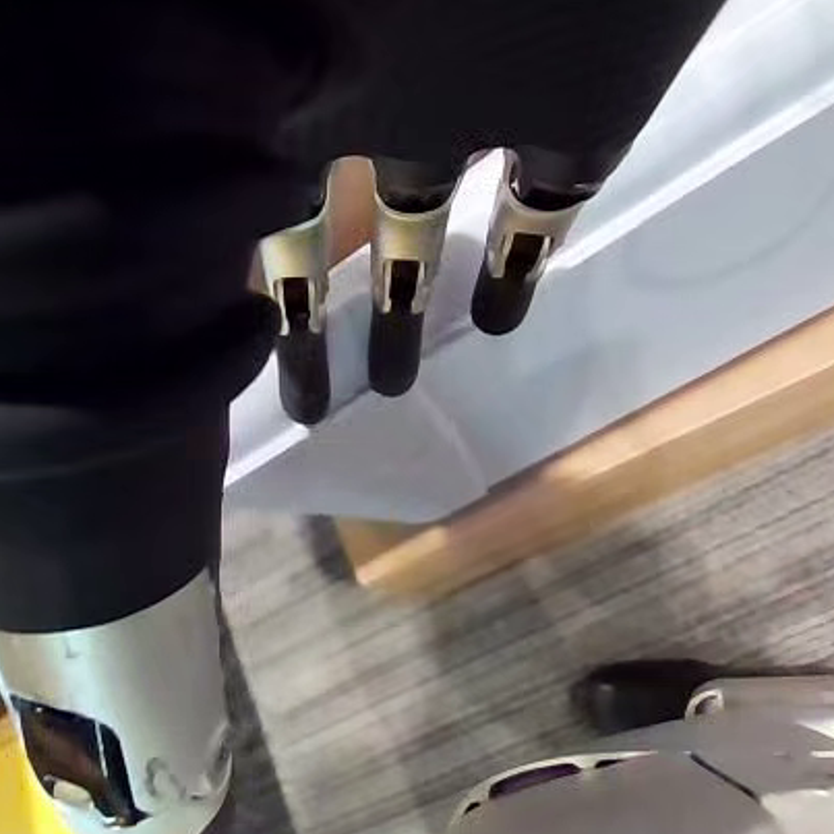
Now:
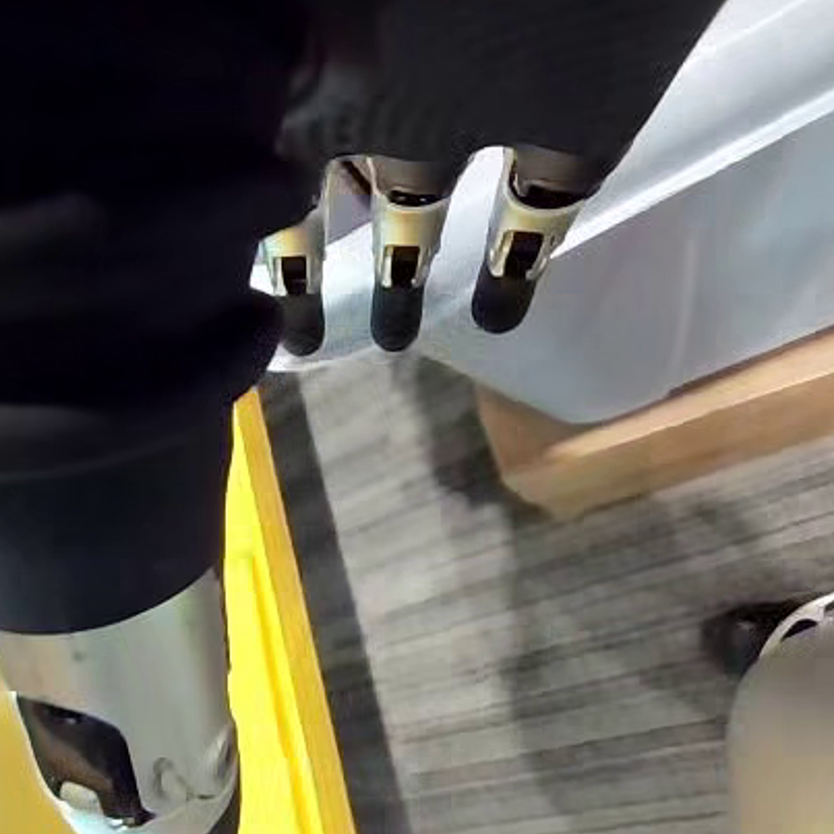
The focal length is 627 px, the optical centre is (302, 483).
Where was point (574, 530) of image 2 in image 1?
[448, 608]
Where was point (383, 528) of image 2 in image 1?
[275, 622]
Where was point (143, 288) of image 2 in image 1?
on the gripper
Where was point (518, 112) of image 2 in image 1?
on the gripper
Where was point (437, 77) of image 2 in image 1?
on the gripper
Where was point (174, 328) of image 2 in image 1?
on the gripper
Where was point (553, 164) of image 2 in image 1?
on the gripper
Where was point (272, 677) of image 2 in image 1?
hidden
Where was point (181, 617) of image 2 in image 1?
on the gripper
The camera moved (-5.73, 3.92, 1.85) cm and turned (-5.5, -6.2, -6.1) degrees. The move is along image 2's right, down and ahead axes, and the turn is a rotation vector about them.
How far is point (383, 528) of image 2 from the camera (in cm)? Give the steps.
Same point in image 1: (275, 622)
Lens distortion: small
Corrected for the turn = (275, 622) rotated by (5.5, 6.2, 6.1) degrees = (332, 560)
Shift in x = 332 − 383 = -51 px
Pixels from centre = 332 − 302 = 30 px
Depth = (focal length × move right − pixels from centre × move ahead) / shift = (627 × (-5.73) − 30 × 1.85) / (-51) = (-3592.71 − 55.5) / (-51) = -3648.21 / (-51) = 71.5 cm
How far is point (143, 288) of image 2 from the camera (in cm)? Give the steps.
Same point in image 1: it moves with the camera, so can't triangulate
Depth ≈ 5.2 cm
